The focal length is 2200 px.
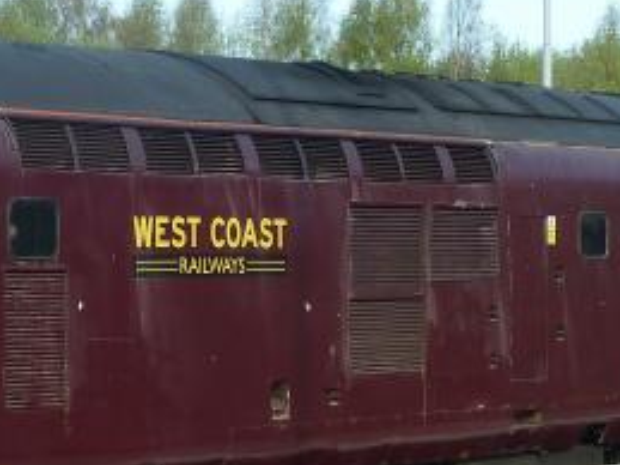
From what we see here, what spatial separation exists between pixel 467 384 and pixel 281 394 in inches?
92.7

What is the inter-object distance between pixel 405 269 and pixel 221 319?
224cm

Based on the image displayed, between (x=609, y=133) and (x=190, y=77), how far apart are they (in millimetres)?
5547

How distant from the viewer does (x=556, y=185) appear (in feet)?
63.3

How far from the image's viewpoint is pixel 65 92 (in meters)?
15.0

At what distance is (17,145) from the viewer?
1423 centimetres

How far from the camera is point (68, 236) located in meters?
14.5

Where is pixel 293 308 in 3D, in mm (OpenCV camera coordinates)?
(-124, 557, 16361)

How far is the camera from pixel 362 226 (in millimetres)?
17130

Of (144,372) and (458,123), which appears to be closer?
(144,372)

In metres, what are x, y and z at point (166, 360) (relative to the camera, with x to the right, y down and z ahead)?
(-0.99, 0.89, 15.23)

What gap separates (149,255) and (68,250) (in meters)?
0.76

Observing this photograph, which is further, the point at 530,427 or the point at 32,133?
the point at 530,427

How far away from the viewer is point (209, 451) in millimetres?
15644

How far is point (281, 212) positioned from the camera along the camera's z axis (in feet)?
53.4

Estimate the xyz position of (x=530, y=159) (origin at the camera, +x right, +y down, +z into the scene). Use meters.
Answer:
(1.86, -0.62, 19.04)

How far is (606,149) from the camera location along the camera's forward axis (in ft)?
66.1

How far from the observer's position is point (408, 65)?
6543cm

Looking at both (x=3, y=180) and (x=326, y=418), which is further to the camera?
(x=326, y=418)

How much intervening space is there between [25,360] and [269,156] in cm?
295

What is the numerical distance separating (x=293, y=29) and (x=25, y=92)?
2160 inches
